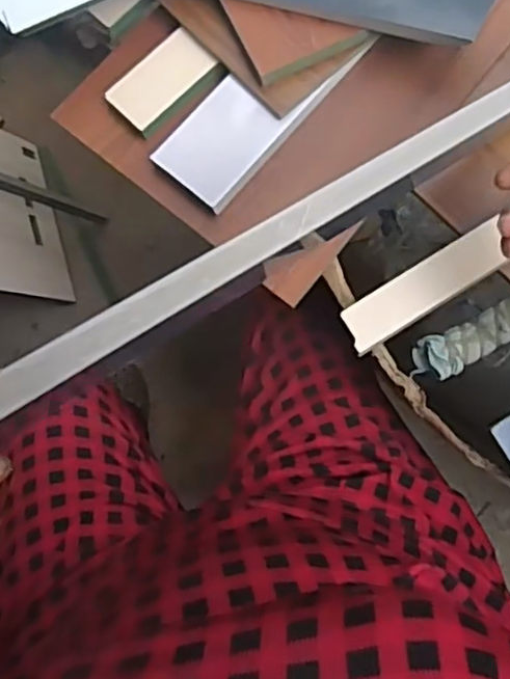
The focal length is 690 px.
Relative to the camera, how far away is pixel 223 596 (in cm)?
35.7

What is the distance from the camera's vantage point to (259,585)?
361 mm

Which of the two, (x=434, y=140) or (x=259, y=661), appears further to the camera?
(x=434, y=140)

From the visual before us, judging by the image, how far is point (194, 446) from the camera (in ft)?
3.62

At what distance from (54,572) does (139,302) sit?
12.17 inches

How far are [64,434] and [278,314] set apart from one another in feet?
0.69

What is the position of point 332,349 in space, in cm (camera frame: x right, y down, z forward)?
(6.6, 0.7, 59.2)

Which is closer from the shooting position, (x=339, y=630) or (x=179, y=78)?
(x=339, y=630)

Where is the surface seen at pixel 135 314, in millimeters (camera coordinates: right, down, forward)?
(-52, -12, 310)

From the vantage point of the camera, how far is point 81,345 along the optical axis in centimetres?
30.0

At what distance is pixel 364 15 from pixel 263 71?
92 millimetres

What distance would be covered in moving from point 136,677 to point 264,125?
0.40 metres

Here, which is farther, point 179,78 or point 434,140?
point 179,78

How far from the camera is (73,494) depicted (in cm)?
57.8

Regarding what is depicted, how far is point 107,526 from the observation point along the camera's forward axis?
0.57 m

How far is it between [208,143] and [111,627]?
0.35 metres

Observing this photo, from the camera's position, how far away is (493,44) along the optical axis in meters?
0.55

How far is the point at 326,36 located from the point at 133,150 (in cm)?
18.1

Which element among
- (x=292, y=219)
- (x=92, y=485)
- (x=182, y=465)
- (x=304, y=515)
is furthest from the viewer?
(x=182, y=465)

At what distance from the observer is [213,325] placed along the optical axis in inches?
44.33

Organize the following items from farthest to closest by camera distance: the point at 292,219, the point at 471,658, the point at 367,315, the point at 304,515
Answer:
the point at 367,315 > the point at 304,515 > the point at 292,219 > the point at 471,658

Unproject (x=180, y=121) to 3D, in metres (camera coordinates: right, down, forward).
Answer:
(-0.061, -0.178, 0.553)

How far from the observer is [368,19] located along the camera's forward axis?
51.8 cm
